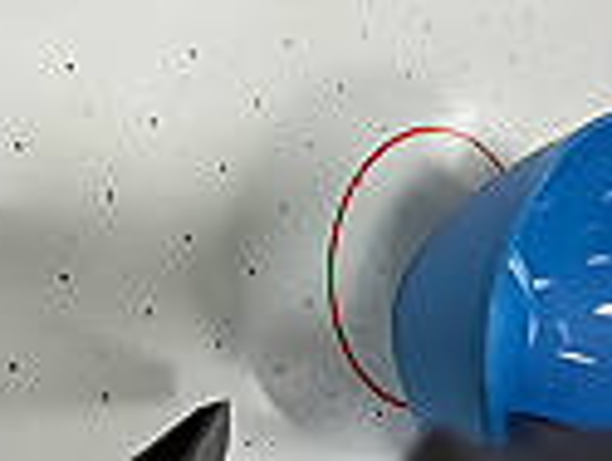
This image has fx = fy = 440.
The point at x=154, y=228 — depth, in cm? ~13.1 centimetres
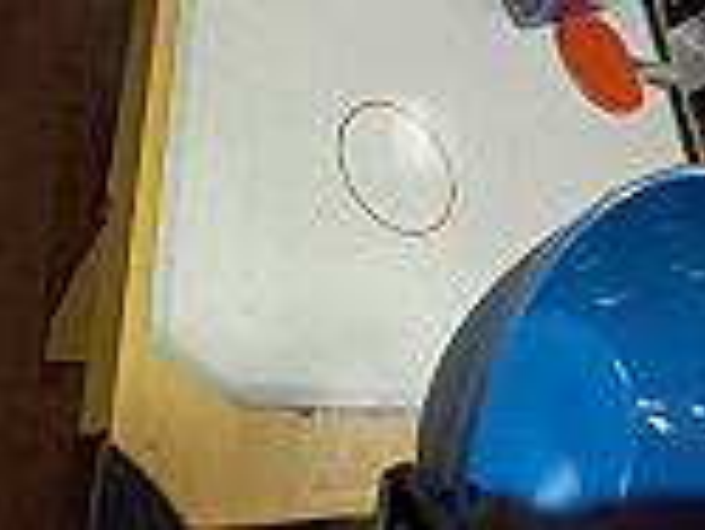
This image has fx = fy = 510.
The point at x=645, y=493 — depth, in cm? ~18.4 centimetres
